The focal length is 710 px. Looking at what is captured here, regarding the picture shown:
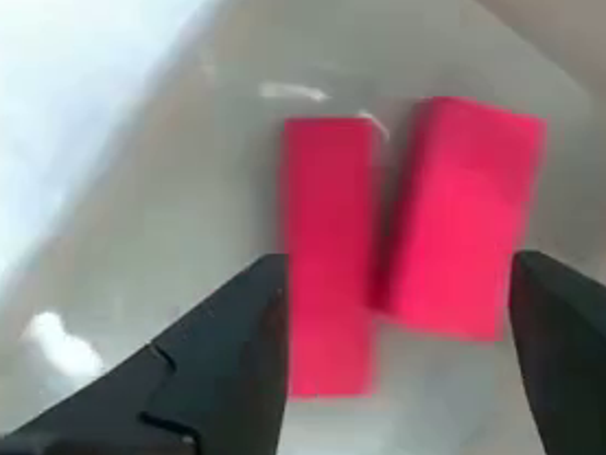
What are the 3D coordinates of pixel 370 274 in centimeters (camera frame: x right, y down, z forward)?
(1.9, 1.3, 19.8)

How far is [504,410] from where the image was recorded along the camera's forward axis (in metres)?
0.219

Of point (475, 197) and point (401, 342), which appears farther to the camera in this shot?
point (401, 342)

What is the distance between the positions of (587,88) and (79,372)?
0.171 meters

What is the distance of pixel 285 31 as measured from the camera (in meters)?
0.211

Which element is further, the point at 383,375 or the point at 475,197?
the point at 383,375

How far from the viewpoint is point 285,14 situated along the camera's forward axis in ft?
0.691

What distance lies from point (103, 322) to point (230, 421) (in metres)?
0.149

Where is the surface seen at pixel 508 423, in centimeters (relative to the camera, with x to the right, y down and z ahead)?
(6.2, 5.9, 21.5)

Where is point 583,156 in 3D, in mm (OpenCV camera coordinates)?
(87, -22, 214)

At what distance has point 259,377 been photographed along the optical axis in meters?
0.083

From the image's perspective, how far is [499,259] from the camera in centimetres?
19.4

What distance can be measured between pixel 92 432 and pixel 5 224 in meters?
0.162

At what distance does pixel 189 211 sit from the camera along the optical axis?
0.695 feet

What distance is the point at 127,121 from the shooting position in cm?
20.8

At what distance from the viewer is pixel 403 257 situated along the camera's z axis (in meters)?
0.192

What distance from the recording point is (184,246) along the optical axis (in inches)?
8.38

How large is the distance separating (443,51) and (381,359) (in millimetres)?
96

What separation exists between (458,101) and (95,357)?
12.7cm

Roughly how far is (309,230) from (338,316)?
2.4 centimetres
